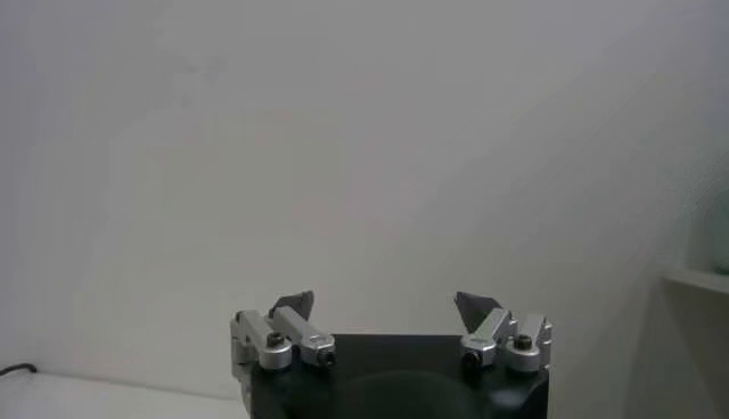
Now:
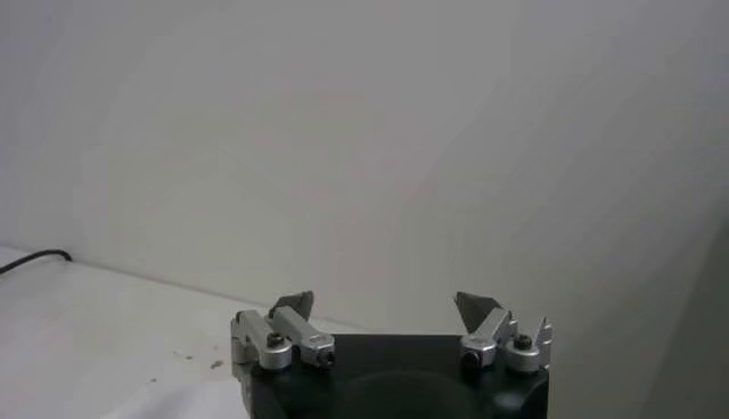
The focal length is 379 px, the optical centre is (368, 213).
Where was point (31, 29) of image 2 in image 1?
[5, 150]
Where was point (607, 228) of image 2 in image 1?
[551, 300]
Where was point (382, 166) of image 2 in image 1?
[340, 258]
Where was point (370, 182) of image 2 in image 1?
[331, 274]
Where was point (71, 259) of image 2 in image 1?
[36, 370]
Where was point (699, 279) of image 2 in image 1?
[640, 341]
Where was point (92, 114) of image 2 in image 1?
[62, 224]
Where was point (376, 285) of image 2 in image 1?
hidden
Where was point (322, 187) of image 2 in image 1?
[286, 281]
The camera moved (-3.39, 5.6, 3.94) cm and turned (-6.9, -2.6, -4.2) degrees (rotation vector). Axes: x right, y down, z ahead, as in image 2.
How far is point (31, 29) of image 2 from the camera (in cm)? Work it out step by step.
Same point in image 1: (5, 150)
Lens distortion: small
Corrected for the turn = (5, 150) rotated by (6.9, 2.6, 4.2) degrees = (33, 80)
Disparity in y = 80 - 29 = 51 px
Pixels from centre = 80 - 213 = -133 px
Depth = (focal length * move down - pixels from centre * move ahead) / disparity = (379 * 5.6 - (-133) * 3.94) / 51 = (2122.4 - (-524.02)) / 51 = 2646.42 / 51 = 51.9 cm
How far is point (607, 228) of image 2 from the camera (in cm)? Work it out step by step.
Same point in image 1: (551, 300)
Lens distortion: small
Corrected for the turn = (551, 300) rotated by (6.9, 2.6, 4.2) degrees = (563, 268)
Disparity in x = 563 - 607 = -44 px
Pixels from centre = 563 - 368 = 195 px
Depth = (focal length * move right - pixels from centre * move ahead) / disparity = (379 * (-3.39) - 195 * 3.94) / (-44) = (-1284.81 - 768.3) / (-44) = -2053.11 / (-44) = 46.7 cm
